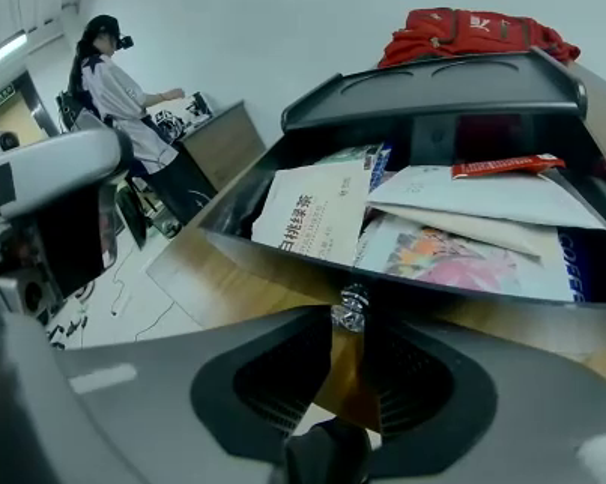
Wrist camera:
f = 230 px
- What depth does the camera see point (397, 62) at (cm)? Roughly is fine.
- About 40cm.
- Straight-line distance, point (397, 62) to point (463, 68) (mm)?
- ~373mm
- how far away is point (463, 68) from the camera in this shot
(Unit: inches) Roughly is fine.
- The depth is 6in.
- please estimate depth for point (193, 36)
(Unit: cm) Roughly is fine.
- Somewhere near 97cm.
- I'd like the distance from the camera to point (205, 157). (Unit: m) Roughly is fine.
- I'd say 1.14m.
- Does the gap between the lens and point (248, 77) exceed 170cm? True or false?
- False
